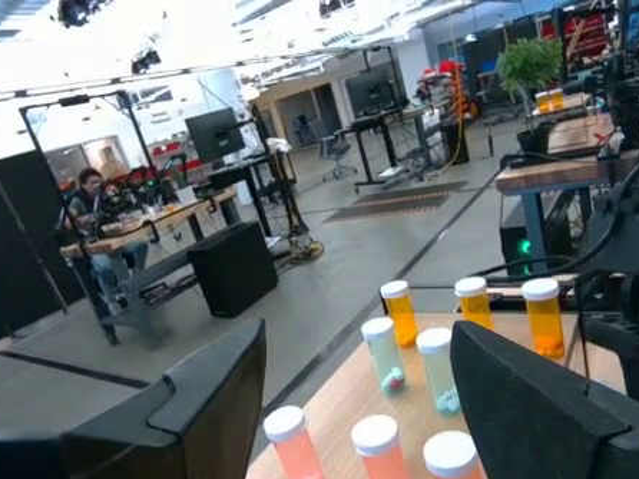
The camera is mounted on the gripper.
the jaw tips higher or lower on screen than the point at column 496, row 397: higher
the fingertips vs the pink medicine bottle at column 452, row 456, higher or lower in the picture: higher
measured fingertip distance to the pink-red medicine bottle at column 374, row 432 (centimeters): 16.9
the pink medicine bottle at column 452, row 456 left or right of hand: right
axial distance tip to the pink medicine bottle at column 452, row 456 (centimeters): 8.7
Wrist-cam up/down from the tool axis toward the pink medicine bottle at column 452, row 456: down
